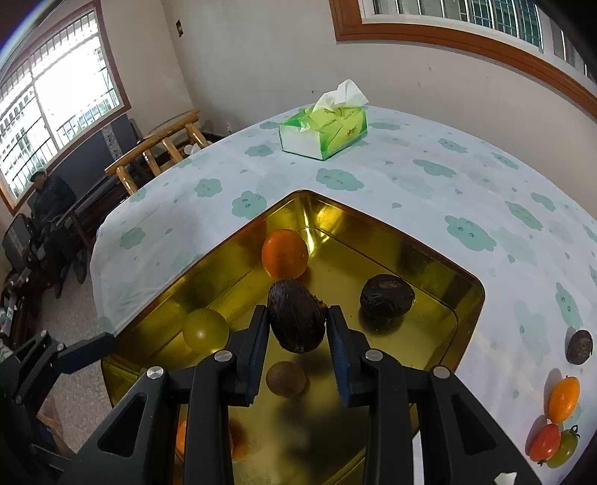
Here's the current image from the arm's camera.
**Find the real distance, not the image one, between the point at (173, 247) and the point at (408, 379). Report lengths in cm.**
~27.8 cm

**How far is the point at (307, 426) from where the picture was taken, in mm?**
~121 mm

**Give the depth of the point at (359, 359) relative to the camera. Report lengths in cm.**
~7.6 cm

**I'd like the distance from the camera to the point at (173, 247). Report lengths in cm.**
~25.8 cm

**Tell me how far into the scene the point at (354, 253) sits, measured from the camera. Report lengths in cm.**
~20.4 cm

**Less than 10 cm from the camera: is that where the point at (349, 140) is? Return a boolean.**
false

